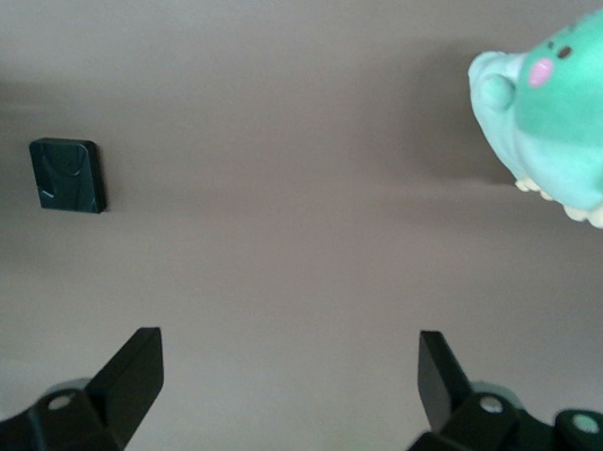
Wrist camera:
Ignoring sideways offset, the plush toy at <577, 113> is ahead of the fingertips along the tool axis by 92 millimeters.
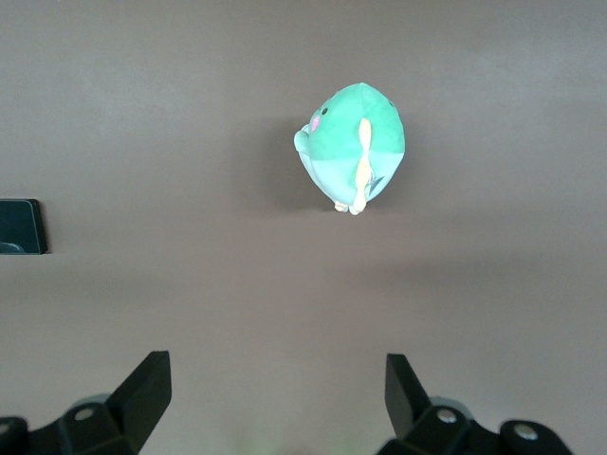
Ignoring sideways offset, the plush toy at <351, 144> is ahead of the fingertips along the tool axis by 212 millimeters.
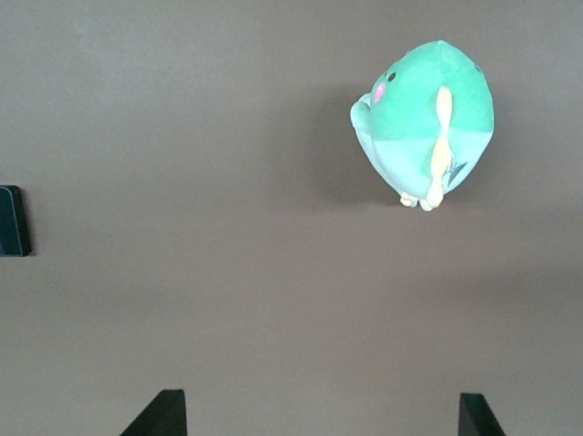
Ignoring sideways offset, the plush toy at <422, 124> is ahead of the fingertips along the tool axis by 208 millimeters.
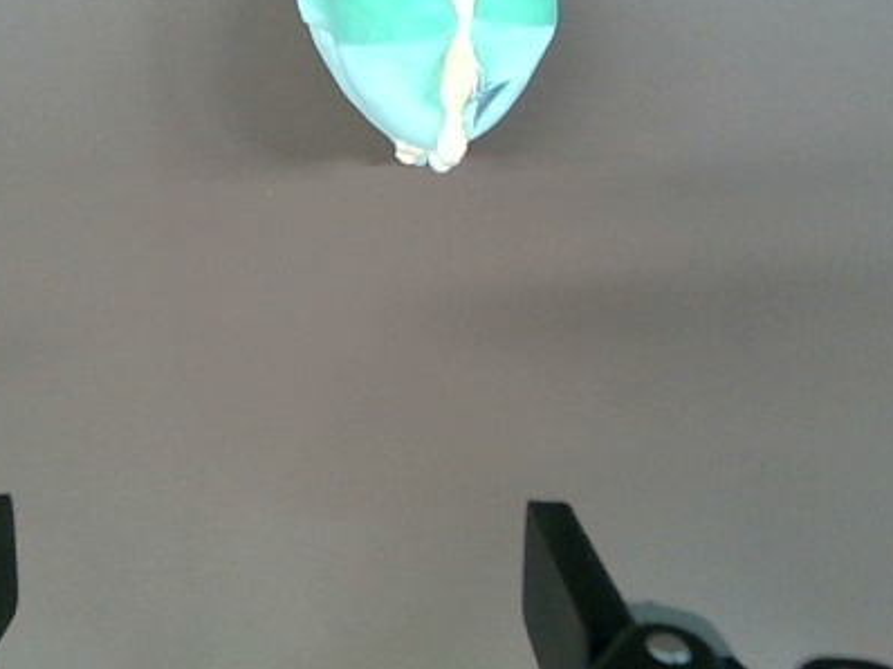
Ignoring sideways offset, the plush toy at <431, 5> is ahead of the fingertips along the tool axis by 214 millimeters.
